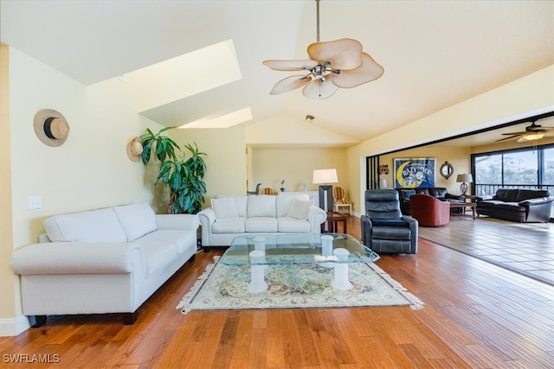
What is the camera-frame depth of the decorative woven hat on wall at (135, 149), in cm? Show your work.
Edges: (135, 137), (134, 162)
True span parallel to the image plane ≈ 37.3 cm
Span in the image = √((135 − 134)² + (162 − 137)²) = 25 px
Focal length ≈ 240 px
Depth = focal length × true span / span in the image = 240 × 37.3 / 25 = 358.1 cm
